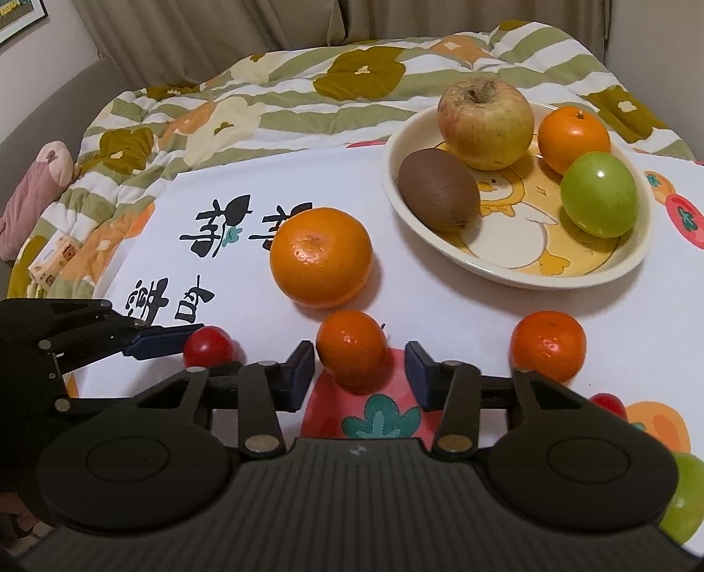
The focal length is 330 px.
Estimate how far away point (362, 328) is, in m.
0.136
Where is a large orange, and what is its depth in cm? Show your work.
Position in the image: (321, 249)
Edges: (269, 258), (372, 258)
Size in pixels = 372 - 269 = 103 px
True size: about 5.7 cm
Depth = focal length * true size / size in pixels = 330 * 5.7 / 103 = 18.3 cm
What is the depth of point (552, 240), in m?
0.184
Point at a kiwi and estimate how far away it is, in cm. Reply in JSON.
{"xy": [438, 187], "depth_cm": 18.4}
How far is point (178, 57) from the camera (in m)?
1.066
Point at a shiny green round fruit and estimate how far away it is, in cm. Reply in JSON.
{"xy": [597, 189], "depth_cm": 14.8}
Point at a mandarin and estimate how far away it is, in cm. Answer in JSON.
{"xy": [548, 342], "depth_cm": 12.7}
